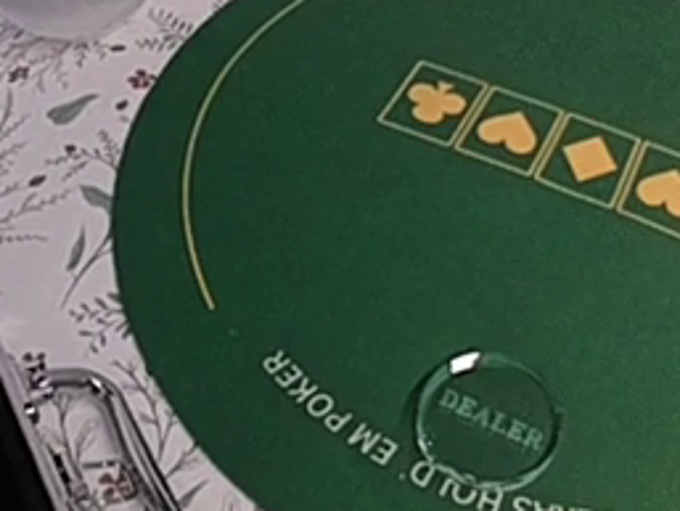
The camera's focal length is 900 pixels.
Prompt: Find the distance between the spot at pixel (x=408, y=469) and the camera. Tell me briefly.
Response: The depth of the spot at pixel (x=408, y=469) is 35.7cm.

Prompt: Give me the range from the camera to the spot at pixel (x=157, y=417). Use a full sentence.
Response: The camera is separated from the spot at pixel (x=157, y=417) by 37.4cm.

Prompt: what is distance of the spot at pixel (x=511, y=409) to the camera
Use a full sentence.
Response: The estimated depth of the spot at pixel (x=511, y=409) from the camera is 37.3cm.

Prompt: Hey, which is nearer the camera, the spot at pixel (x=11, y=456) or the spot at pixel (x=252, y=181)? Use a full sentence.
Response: Of the spot at pixel (x=252, y=181) and the spot at pixel (x=11, y=456), the one nearer the lens is the spot at pixel (x=11, y=456).

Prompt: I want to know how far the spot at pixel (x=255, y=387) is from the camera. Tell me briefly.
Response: The spot at pixel (x=255, y=387) is at a depth of 38.2cm.

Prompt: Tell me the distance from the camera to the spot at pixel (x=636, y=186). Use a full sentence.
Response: Seen from the camera, the spot at pixel (x=636, y=186) lies at a depth of 44.7cm.

